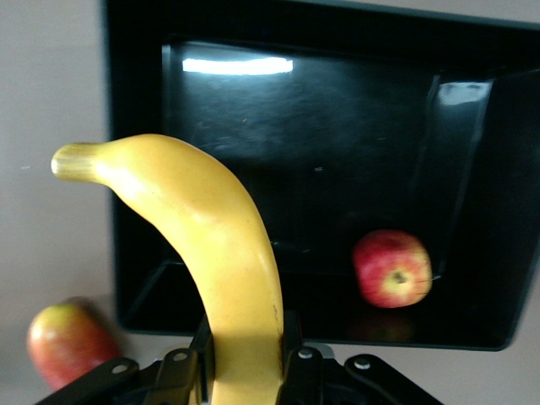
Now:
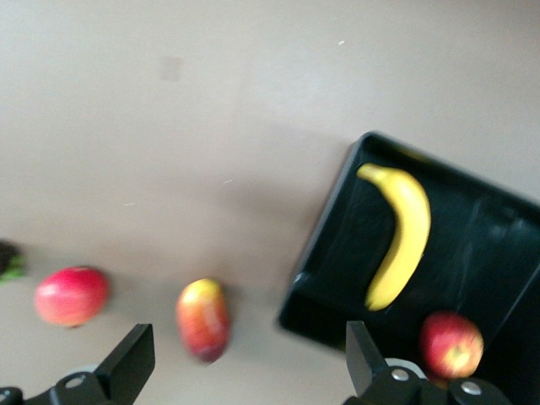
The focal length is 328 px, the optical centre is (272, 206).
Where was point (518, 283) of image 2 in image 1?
[451, 162]
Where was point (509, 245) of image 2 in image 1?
[420, 116]
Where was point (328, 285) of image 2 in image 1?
hidden
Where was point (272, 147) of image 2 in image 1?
[53, 100]
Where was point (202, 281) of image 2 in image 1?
[49, 309]
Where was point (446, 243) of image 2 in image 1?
[339, 143]
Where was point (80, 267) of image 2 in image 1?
out of view
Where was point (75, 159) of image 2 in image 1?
out of view
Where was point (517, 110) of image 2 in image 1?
out of view
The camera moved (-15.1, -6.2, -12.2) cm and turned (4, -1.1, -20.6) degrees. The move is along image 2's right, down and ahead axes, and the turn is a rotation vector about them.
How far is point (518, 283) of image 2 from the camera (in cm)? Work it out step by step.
Match in image 1: (451, 162)
Lens distortion: small
With the camera's turn undone = (451, 162) rotated by (-4, 1.1, 20.6) degrees = (459, 252)
Disparity in x = 459 - 518 = -59 px
Pixels from centre = 459 - 272 = 187 px
Depth = (focal length * move right - pixels from centre * move ahead) / disparity = (328 * (-15.1) - 187 * (-12.2)) / (-59) = (-4952.8 - (-2281.4)) / (-59) = -2671.4 / (-59) = 45.3 cm
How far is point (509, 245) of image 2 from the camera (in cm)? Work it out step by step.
Match in image 1: (420, 116)
Lens distortion: small
With the camera's turn undone = (420, 116) rotated by (-4, 1.1, 20.6) degrees = (444, 197)
Disparity in x = 444 - 509 = -65 px
Pixels from centre = 444 - 272 = 172 px
Depth = (focal length * move right - pixels from centre * move ahead) / disparity = (328 * (-15.1) - 172 * (-12.2)) / (-65) = (-4952.8 - (-2098.4)) / (-65) = -2854.4 / (-65) = 43.9 cm
